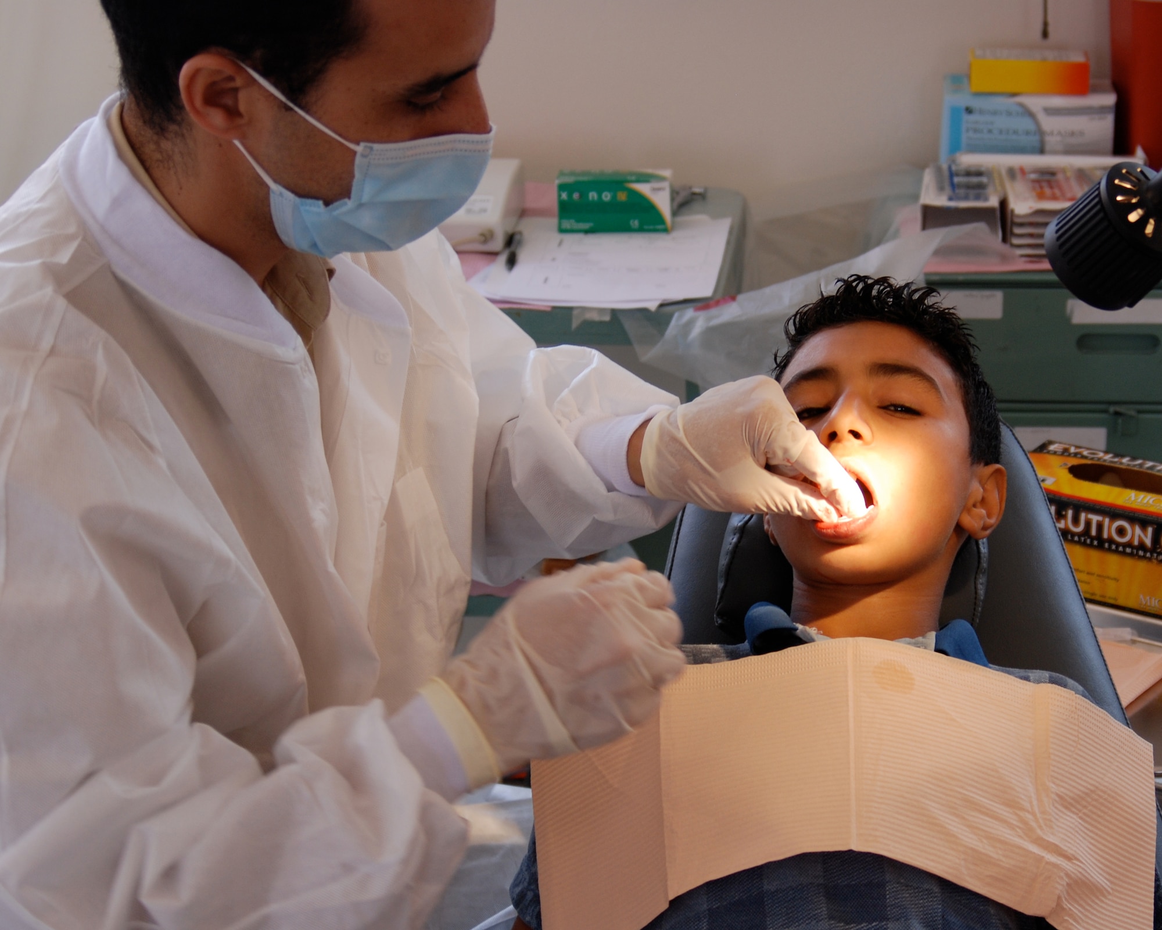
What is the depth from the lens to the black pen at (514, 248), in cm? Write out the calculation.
Edges: (519, 230), (508, 270)
Physical span parallel to the image plane ~ 9.8 cm
Span in pixels = sqrt((519 - 508)**2 + (270 - 230)**2) = 41 px
Focal length ~ 1050 px
Distance from the camera = focal length * physical span / span in pixels = 1050 * 9.8 / 41 = 251.0 cm
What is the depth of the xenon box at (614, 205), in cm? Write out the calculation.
Edges: (557, 201), (671, 201)
Physical span parallel to the image plane ~ 26.9 cm
Span in pixels = 671 - 557 = 114 px
Distance from the camera = focal length * physical span / span in pixels = 1050 * 26.9 / 114 = 247.8 cm
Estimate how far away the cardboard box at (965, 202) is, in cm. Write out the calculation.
Edges: (919, 197), (1001, 197)
Physical span parallel to the image plane ~ 17.6 cm
Span in pixels = 1001 - 919 = 82 px
Distance from the camera = focal length * physical span / span in pixels = 1050 * 17.6 / 82 = 225.4 cm
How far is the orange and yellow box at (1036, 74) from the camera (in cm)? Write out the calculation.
Edges: (970, 70), (1089, 71)
Physical span parallel to the image plane ~ 27.9 cm
Span in pixels = sqrt((1089 - 970)**2 + (71 - 70)**2) = 119 px
Distance from the camera = focal length * physical span / span in pixels = 1050 * 27.9 / 119 = 246.2 cm
